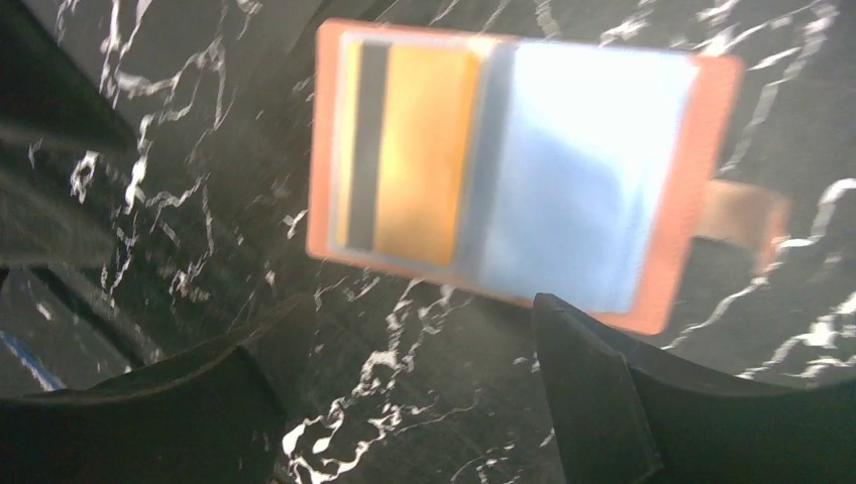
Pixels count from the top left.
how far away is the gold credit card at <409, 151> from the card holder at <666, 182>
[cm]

10.0 cm.

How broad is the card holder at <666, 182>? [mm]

106 mm.

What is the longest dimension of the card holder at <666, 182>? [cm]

16.3 cm.

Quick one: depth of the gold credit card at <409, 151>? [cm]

18.0 cm.

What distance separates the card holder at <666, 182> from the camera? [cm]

16.4 cm.

